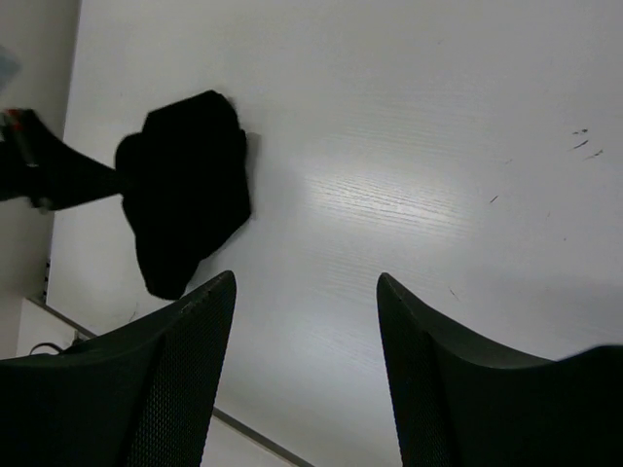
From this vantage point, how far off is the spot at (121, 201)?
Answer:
0.625 meters
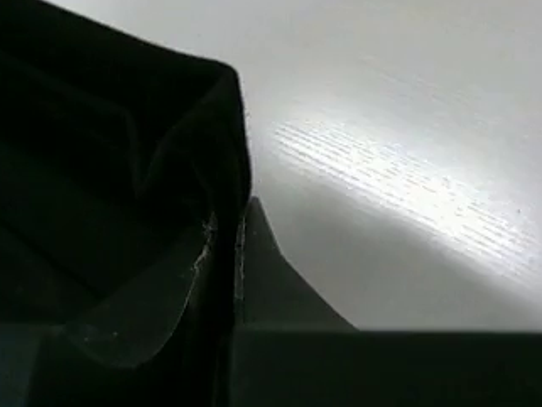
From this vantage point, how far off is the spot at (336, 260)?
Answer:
0.504 meters
